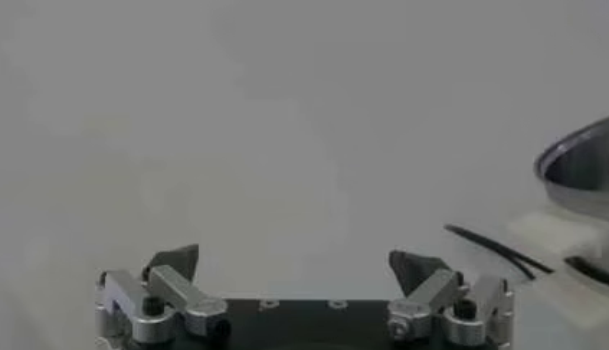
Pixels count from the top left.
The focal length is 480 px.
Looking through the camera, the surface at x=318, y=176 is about 25.2 inches away.
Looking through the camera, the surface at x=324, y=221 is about 25.7 inches away.
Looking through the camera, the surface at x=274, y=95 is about 24.2 inches away.
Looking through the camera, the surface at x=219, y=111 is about 24.0 inches away.
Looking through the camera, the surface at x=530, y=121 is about 25.7 inches away.
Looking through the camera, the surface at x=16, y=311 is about 24.3 inches away.
